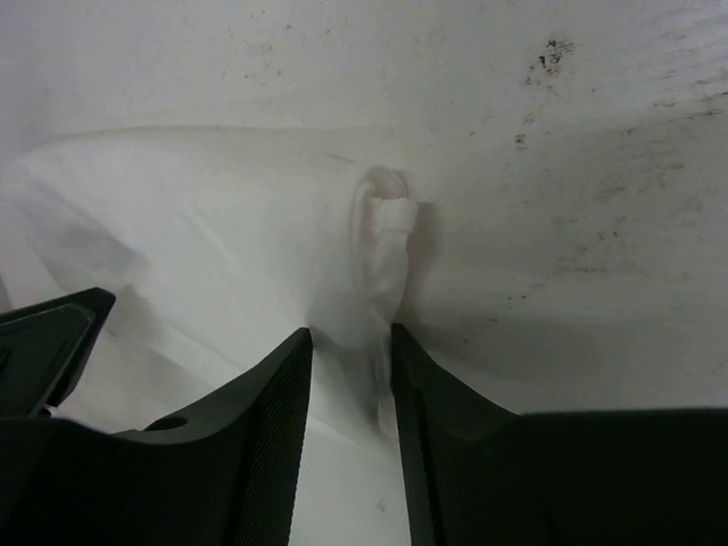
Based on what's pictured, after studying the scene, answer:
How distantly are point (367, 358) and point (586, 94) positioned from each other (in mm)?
97

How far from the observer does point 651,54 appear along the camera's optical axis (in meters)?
0.086

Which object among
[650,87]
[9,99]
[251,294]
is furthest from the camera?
[9,99]

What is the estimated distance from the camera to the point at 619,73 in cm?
9.0

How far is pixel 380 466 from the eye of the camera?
17.8 cm

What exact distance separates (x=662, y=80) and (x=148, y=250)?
22.6 cm

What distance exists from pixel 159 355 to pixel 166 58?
175 millimetres

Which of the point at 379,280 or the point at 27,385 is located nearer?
the point at 379,280

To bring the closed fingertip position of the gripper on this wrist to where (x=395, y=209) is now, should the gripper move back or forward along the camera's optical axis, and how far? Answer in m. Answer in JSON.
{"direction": "back", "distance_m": 0.019}

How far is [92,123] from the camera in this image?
26.2 cm

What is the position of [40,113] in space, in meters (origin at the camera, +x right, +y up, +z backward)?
(-0.231, 0.116, -0.314)

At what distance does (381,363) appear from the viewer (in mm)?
147

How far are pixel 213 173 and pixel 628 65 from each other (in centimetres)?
14.5

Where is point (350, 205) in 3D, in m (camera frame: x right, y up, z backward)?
(-0.004, 0.021, -0.133)

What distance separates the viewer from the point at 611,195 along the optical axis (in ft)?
0.321

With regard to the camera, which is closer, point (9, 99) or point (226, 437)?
point (226, 437)

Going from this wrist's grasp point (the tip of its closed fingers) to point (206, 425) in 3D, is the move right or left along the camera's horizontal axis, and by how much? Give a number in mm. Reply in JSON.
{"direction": "left", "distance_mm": 20}

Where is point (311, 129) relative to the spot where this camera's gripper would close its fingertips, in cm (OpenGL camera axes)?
(-1.3, 6.9, -0.1)

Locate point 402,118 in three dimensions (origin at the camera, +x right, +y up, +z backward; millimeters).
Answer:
(10, 45, -126)

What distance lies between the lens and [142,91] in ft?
0.702

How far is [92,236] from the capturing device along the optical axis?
273mm

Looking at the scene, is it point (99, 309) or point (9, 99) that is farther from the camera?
point (9, 99)

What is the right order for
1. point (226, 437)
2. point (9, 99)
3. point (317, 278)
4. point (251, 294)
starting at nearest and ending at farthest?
point (226, 437) < point (317, 278) < point (251, 294) < point (9, 99)

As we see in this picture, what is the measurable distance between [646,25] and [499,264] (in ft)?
0.196

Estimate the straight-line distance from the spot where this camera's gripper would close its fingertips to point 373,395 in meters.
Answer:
0.023

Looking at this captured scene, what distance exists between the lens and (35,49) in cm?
28.5

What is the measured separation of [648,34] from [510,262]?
2.22 inches
